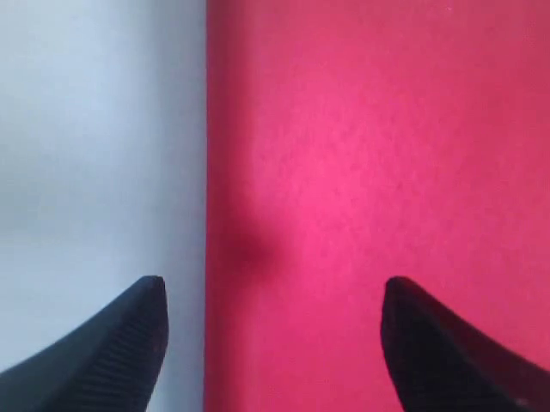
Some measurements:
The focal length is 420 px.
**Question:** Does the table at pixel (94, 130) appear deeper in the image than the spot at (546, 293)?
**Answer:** no

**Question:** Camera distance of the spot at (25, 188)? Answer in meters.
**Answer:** about 0.150 meters

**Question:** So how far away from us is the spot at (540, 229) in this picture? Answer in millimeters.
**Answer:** about 172 millimeters

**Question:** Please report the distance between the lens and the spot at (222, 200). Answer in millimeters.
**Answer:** about 154 millimeters

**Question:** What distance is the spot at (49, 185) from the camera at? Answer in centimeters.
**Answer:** about 15.1 centimeters

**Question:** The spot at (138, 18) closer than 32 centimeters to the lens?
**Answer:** yes

